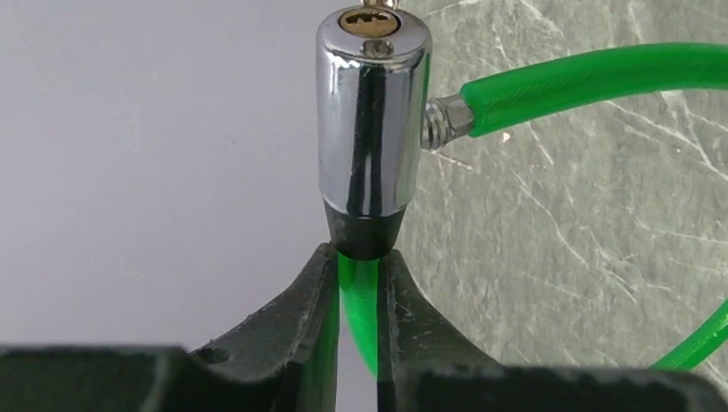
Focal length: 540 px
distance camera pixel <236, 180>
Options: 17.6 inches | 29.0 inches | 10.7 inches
29.0 inches
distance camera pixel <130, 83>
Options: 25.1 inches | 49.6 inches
25.1 inches
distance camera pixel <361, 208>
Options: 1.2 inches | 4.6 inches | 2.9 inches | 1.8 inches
4.6 inches
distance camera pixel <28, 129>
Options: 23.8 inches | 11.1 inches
23.8 inches
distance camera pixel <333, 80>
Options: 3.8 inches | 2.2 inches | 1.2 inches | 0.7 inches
3.8 inches
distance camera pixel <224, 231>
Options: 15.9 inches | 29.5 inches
29.5 inches
